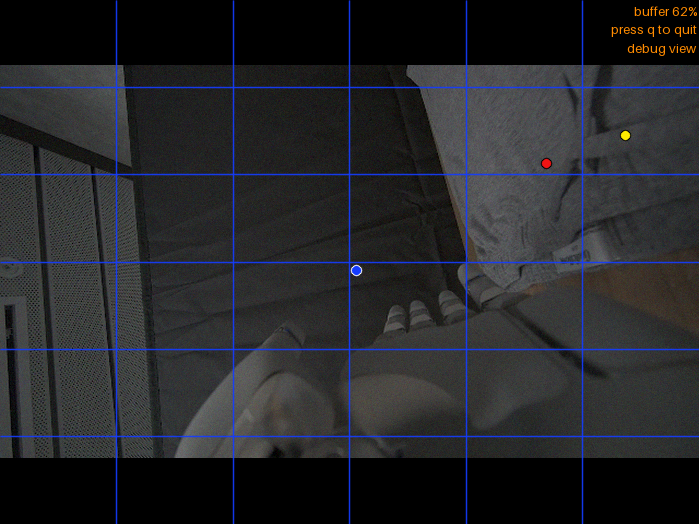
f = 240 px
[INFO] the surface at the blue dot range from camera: 53cm
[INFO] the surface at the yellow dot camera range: 10cm
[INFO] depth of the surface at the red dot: 16cm
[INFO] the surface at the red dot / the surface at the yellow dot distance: 6cm
